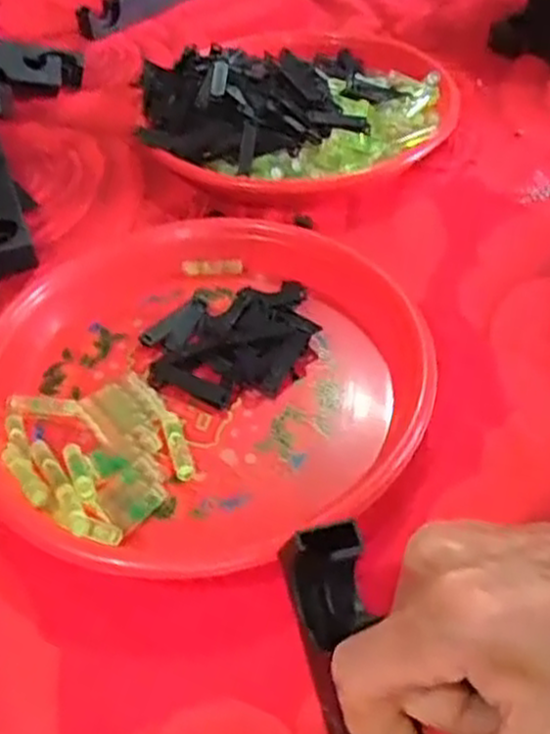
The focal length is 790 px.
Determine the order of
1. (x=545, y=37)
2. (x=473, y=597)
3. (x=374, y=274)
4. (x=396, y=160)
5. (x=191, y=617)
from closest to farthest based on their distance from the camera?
1. (x=473, y=597)
2. (x=191, y=617)
3. (x=374, y=274)
4. (x=396, y=160)
5. (x=545, y=37)

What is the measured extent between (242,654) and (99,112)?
49.5 cm

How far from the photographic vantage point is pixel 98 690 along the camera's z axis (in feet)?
1.126

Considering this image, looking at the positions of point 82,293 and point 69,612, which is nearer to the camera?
point 69,612

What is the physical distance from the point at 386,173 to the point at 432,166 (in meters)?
0.050

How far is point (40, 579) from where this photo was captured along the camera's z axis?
0.379m

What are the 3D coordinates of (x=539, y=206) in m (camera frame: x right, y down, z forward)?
(0.185, -0.113, 0.556)

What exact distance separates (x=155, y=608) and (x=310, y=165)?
1.085 feet

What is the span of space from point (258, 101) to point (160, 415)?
264 mm

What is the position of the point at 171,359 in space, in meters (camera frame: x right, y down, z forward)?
(-0.061, -0.004, 0.462)

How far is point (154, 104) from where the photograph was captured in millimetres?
627

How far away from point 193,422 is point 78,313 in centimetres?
11.5

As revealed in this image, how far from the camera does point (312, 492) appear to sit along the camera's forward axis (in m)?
0.389

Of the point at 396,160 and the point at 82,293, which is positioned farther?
the point at 396,160

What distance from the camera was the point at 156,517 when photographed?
394mm

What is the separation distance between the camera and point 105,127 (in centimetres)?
65.5

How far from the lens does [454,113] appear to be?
0.613 metres

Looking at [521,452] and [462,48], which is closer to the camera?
[521,452]

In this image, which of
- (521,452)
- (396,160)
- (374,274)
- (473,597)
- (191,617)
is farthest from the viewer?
(396,160)

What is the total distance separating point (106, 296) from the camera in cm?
49.6

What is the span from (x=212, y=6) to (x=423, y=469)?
0.636 metres

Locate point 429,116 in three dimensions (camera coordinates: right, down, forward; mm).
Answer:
(117, -189, 593)

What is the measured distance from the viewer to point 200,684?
1.119ft
